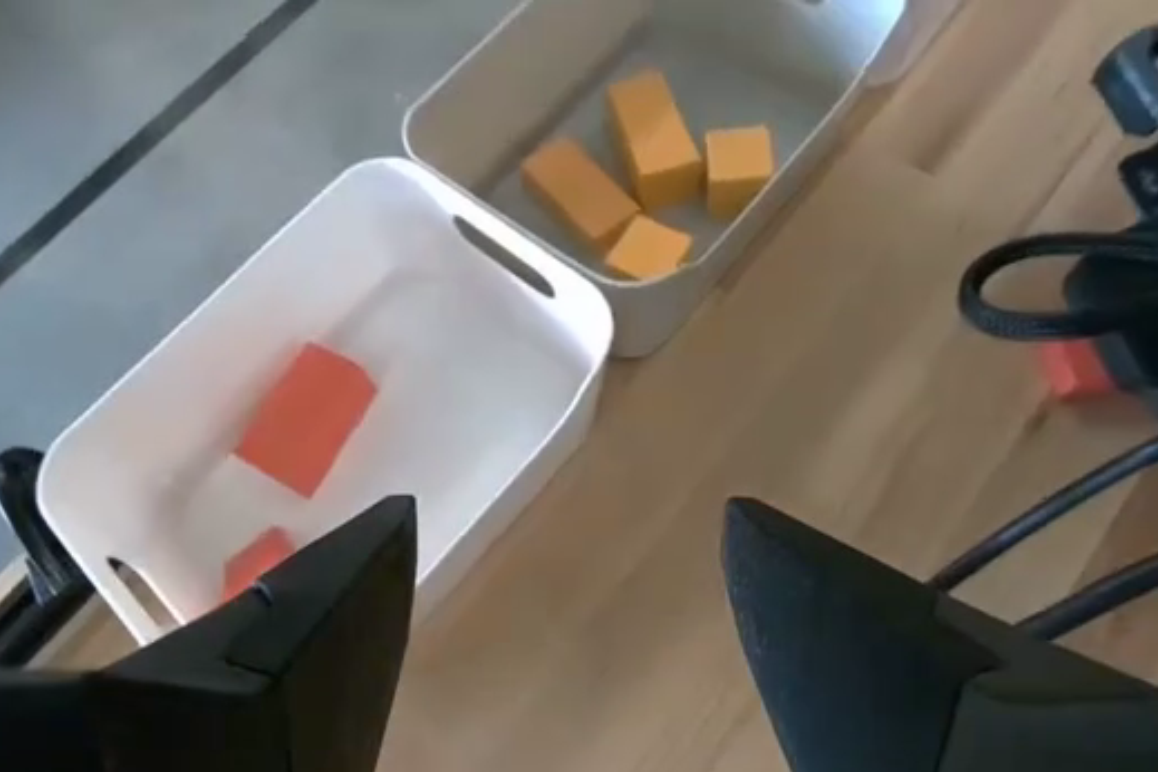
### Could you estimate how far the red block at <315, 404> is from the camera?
Roughly 32.8 centimeters.

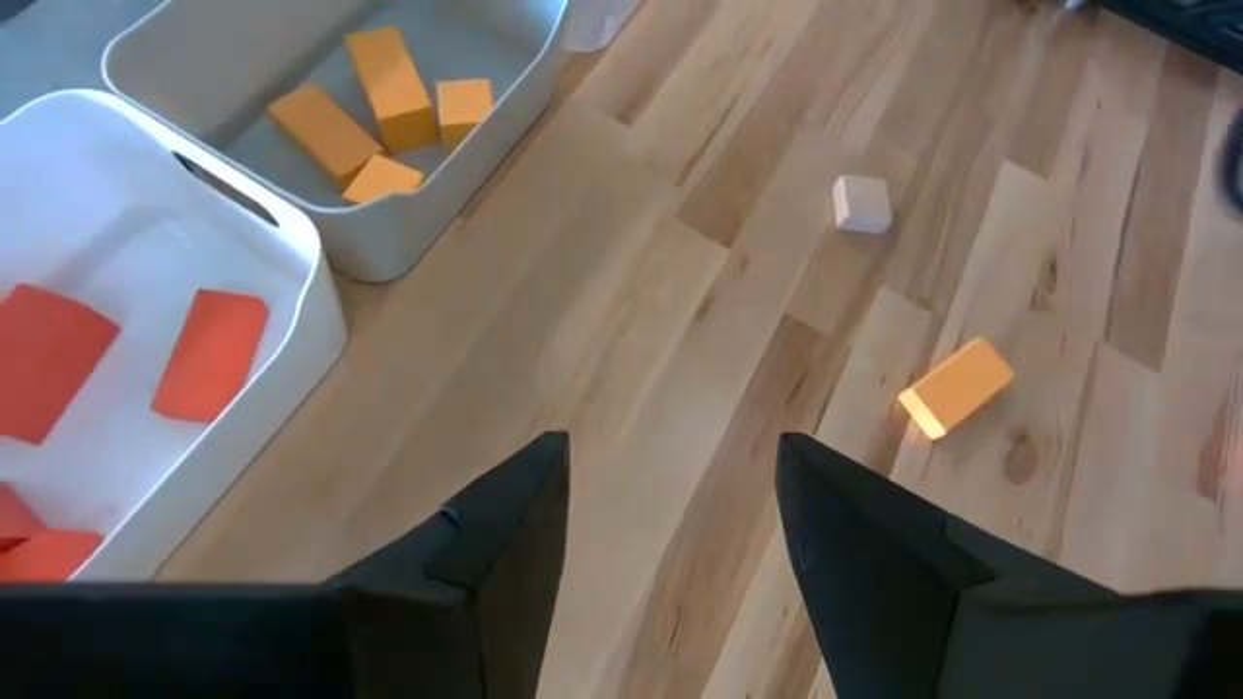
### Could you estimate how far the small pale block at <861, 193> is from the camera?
Roughly 37.7 centimeters.

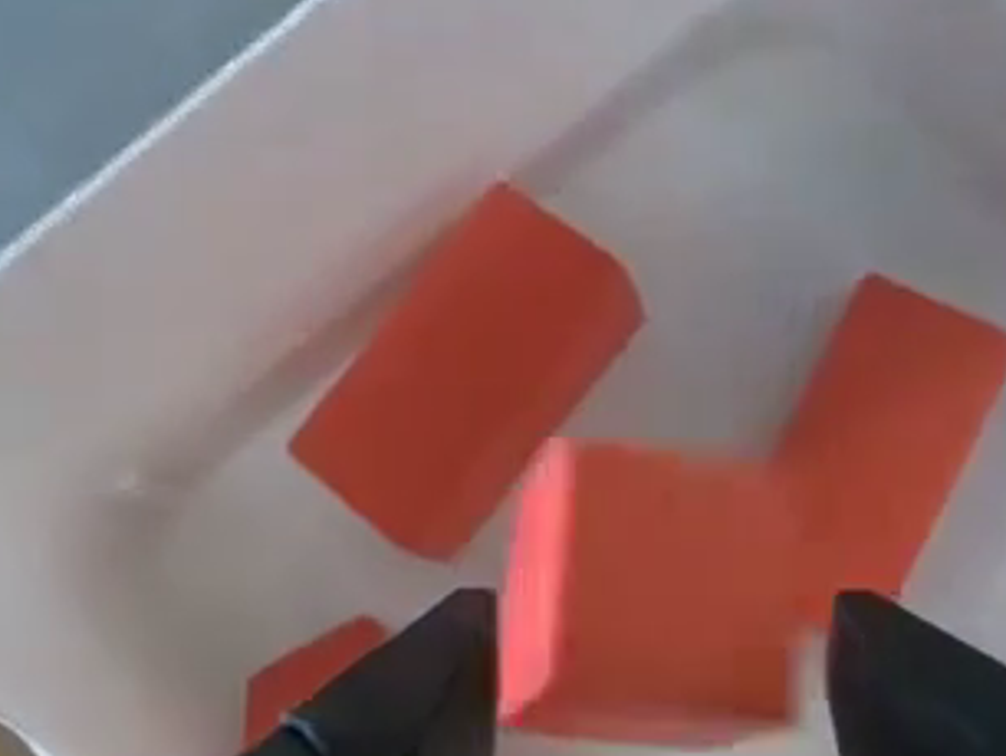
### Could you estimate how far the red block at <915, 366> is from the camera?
Roughly 18.2 centimeters.

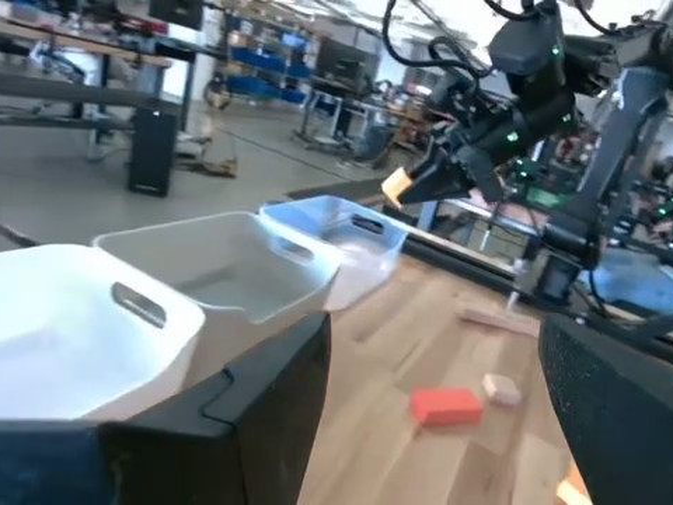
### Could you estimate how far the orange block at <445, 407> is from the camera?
Roughly 39.0 centimeters.

